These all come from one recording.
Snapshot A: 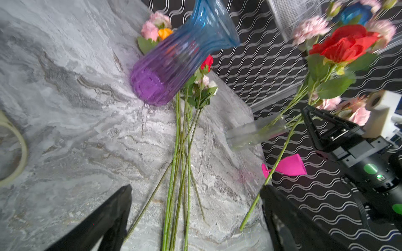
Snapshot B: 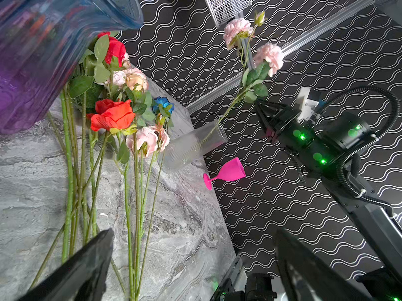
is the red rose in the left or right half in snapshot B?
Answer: Left.
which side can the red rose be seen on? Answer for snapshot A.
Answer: Right.
